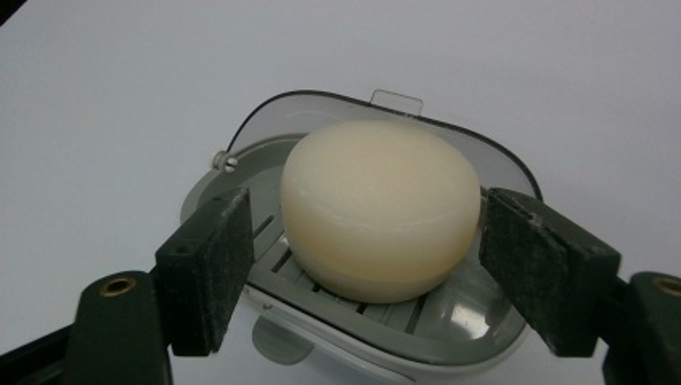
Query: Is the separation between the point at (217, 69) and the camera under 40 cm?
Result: yes
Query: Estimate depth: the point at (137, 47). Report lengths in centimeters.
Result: 27.6 cm from the camera.
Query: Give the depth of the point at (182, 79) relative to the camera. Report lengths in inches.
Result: The camera is 9.8 in from the point at (182, 79).
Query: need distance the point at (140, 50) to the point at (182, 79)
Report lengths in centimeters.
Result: Around 6.0 cm.
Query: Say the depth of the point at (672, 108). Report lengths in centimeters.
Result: Looks like 16.5 cm.
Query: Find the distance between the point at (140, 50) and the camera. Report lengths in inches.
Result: It's 10.8 in away.
